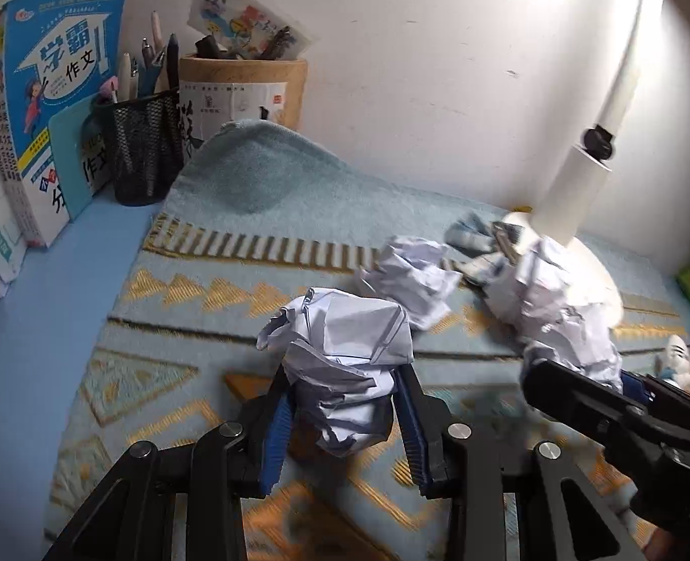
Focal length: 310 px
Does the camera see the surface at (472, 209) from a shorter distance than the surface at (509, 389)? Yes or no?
no

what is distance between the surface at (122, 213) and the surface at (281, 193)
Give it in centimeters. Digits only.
14.2

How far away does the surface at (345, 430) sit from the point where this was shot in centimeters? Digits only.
10.0

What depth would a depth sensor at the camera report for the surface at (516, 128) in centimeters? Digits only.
24.7

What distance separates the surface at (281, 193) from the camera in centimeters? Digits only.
22.9

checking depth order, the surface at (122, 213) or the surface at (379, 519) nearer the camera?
surface at (379, 519)

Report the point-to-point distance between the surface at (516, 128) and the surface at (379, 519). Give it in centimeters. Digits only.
33.0

